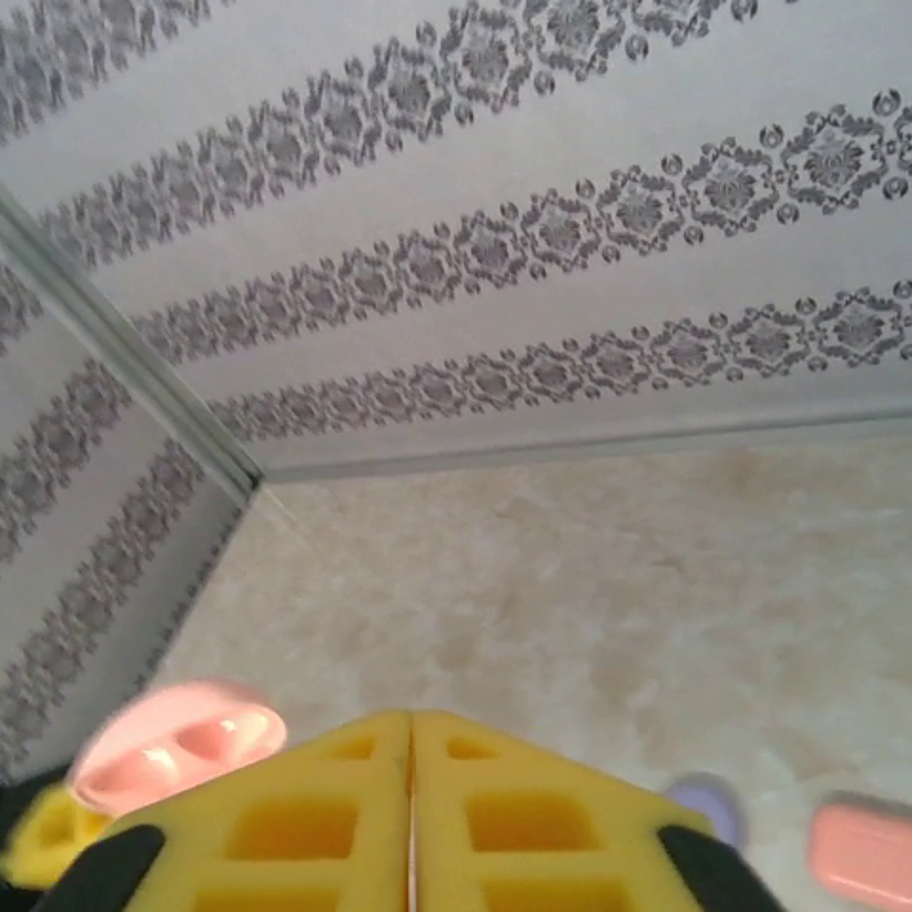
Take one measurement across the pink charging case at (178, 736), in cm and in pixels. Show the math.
True span ≈ 4.6 cm
Edge pixels: (68, 781), (266, 701)
Span in pixels = √((266 − 68)² + (781 − 701)²) = 214 px
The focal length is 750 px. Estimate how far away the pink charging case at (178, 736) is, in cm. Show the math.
Depth = focal length × true span ÷ span in pixels = 750 × 4.6 ÷ 214 = 16.1 cm
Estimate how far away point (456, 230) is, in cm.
58.5
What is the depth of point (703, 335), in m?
0.58
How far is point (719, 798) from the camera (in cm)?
43.1
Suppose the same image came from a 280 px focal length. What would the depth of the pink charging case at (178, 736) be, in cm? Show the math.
Depth = focal length × true span ÷ span in pixels = 280 × 4.6 ÷ 214 = 6.0 cm
